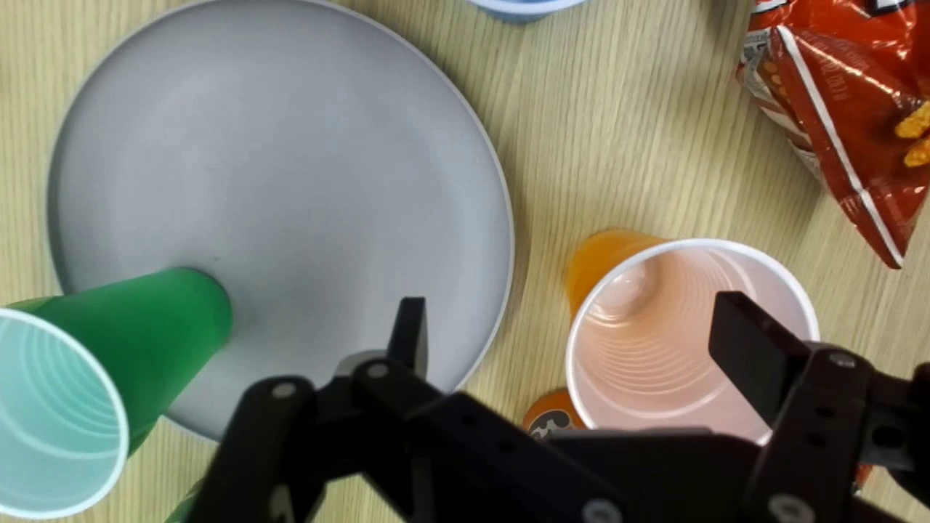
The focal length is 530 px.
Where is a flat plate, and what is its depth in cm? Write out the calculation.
Position in the image: (290, 160)
Edges: (52, 253), (498, 160)
Apparent size = sqrt((498 - 52)^2 + (253 - 160)^2) = 456 px
Real size ≈ 26.5 cm
Depth = focal length * real size / apparent size = 530 * 26.5 / 456 = 30.8 cm
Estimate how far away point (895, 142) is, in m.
0.229
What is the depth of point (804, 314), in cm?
20.2
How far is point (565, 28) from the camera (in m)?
0.288
